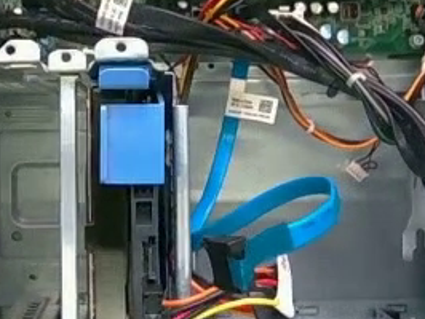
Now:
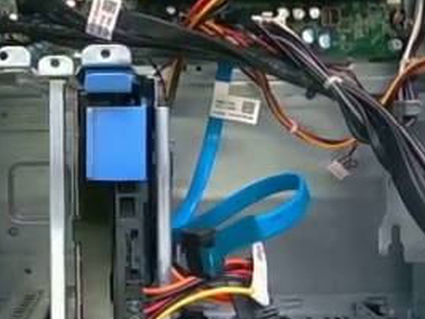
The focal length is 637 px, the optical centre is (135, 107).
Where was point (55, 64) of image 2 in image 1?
[66, 59]
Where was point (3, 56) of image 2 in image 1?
[11, 50]
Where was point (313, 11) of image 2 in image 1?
[332, 6]
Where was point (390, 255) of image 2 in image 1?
[414, 261]
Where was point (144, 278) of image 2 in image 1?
[162, 288]
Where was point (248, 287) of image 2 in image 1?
[273, 298]
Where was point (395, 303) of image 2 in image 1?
[416, 310]
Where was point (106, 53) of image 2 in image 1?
[121, 46]
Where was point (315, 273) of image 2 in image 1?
[332, 279]
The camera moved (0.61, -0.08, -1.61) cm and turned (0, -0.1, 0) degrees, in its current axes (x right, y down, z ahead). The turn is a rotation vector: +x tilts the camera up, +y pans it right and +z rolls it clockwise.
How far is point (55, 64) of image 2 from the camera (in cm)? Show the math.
Same point in image 1: (66, 59)
Lens distortion: small
Corrected for the turn = (66, 59) rotated by (0, 0.1, 0) degrees = (67, 59)
Shift in x = 67 − 55 = 12 px
Pixels from centre = 67 − 135 = -68 px
Depth = (focal length × move right − pixels from centre × move ahead) / shift = (637 × 0.61 − (-68) × (-1.61)) / 12 = (388.57 − 109.48) / 12 = 279.09 / 12 = 23.3 cm
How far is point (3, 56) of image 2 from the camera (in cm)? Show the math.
Same point in image 1: (11, 50)
Lens distortion: small
Corrected for the turn = (11, 50) rotated by (0, 0.1, 0) degrees = (12, 50)
Shift in x = 12 − 3 = 9 px, too small to triangulate
Depth ≈ 22.6 cm
